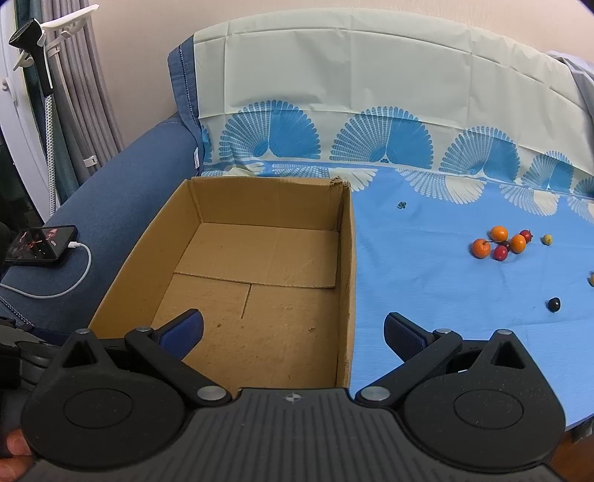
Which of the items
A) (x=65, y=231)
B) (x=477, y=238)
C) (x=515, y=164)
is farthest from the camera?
(x=515, y=164)

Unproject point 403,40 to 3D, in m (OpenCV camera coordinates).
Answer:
(0.266, -0.509, 0.499)

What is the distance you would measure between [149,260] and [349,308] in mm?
291

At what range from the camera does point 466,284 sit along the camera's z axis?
415mm

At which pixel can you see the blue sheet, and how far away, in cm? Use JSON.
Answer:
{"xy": [427, 278], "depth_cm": 43.5}

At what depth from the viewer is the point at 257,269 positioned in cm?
44.2

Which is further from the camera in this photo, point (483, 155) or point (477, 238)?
point (483, 155)

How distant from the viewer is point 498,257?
0.442m

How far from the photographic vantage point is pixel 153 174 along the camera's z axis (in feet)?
1.692

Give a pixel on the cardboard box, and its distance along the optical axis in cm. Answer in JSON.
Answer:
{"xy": [260, 282], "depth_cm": 42.3}

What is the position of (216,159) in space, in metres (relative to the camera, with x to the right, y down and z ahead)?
(-0.213, -0.241, 0.709)

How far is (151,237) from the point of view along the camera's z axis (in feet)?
1.232

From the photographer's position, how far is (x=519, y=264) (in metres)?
0.431

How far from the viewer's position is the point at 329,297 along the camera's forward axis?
39.7cm

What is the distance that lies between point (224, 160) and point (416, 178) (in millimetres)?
504

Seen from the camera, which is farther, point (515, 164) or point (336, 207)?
point (515, 164)

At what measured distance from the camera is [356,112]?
2.037 ft

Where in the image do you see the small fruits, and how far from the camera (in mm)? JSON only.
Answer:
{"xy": [501, 243], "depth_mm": 469}

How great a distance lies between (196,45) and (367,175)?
0.573 metres

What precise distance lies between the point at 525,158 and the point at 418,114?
375 mm
